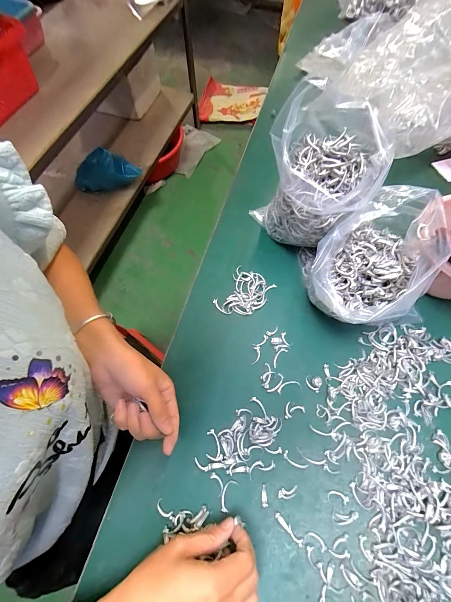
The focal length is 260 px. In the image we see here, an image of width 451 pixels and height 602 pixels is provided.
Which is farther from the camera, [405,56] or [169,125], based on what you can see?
[169,125]

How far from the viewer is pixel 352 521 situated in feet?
0.95

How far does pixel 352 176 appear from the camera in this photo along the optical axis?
0.998ft

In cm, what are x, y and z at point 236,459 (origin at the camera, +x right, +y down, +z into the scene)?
(1.3, 18.4, 30.7)

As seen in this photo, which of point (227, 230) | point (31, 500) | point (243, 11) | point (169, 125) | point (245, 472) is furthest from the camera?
point (243, 11)

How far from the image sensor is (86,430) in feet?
0.85

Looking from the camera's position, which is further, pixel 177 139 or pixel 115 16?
pixel 177 139

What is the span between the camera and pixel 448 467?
1.013ft

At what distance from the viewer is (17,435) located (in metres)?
0.18

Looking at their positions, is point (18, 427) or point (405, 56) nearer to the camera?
point (18, 427)

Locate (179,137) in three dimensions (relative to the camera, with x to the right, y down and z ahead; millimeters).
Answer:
(-256, -901, 1434)

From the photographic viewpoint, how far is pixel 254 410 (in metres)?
0.33

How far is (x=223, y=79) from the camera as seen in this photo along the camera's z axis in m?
1.75

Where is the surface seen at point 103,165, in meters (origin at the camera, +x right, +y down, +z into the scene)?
(-0.486, -0.539, 1.034)

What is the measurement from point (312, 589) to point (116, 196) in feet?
4.17

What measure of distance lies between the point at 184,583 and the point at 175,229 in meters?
1.25

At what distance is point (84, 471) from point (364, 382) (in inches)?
13.74

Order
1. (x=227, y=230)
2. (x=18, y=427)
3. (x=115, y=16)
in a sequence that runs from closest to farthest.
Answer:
1. (x=18, y=427)
2. (x=227, y=230)
3. (x=115, y=16)

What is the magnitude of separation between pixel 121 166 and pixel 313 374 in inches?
42.84

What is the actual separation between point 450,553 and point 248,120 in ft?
5.87

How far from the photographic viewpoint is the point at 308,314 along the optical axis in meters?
0.38

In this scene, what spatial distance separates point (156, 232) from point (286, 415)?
1170mm

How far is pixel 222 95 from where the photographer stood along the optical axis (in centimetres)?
162.8
